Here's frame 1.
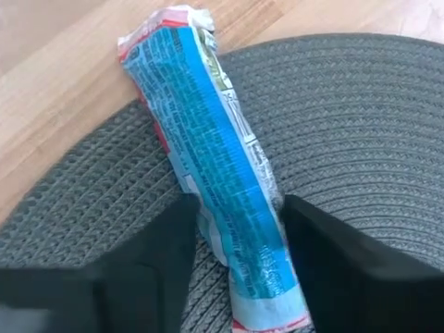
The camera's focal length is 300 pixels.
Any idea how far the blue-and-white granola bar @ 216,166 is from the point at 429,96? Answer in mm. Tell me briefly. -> I'd say 112 millimetres.
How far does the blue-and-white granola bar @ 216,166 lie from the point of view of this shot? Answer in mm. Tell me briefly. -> Roughly 100 millimetres from the viewpoint.
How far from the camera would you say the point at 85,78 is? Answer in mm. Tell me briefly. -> Somewhere near 111 millimetres.
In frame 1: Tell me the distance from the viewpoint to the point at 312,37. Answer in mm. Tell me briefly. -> Looks like 130 millimetres.
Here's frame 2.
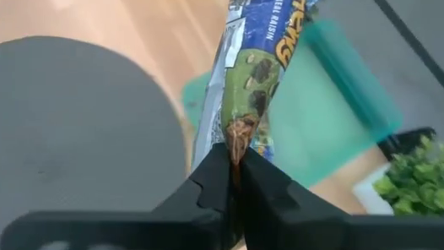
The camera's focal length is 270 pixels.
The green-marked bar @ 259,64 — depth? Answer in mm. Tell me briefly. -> It's roughly 99 millimetres from the lens.
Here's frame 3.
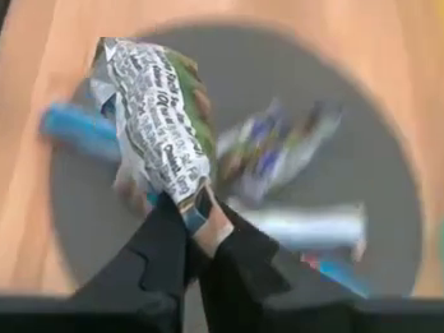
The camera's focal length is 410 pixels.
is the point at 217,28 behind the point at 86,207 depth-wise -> yes
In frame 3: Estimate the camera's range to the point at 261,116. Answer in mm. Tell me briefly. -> The point at 261,116 sits about 441 millimetres away.
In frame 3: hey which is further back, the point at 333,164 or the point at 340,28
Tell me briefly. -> My answer is the point at 340,28.
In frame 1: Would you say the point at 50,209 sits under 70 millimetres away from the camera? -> no
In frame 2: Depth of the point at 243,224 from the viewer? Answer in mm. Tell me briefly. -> The camera is 91 millimetres from the point at 243,224.
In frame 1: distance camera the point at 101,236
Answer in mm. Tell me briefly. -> About 110 millimetres from the camera.
